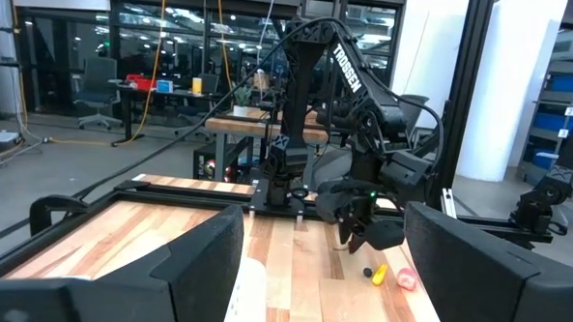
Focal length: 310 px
Question: How far is point (272, 143) from where the picture was taken in inches?
Answer: 27.9

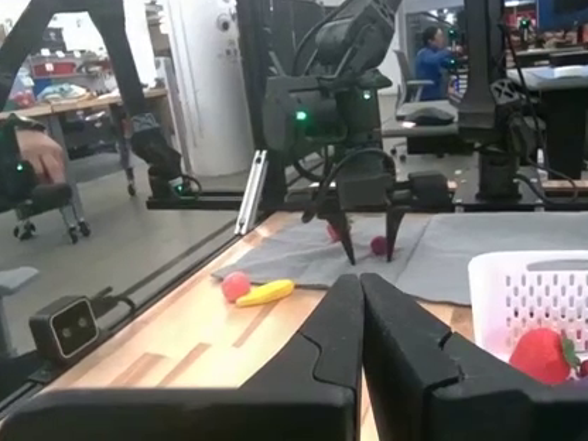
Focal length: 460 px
Question: How far is point (218, 368) from where the picture was taken in inches?
Answer: 15.7

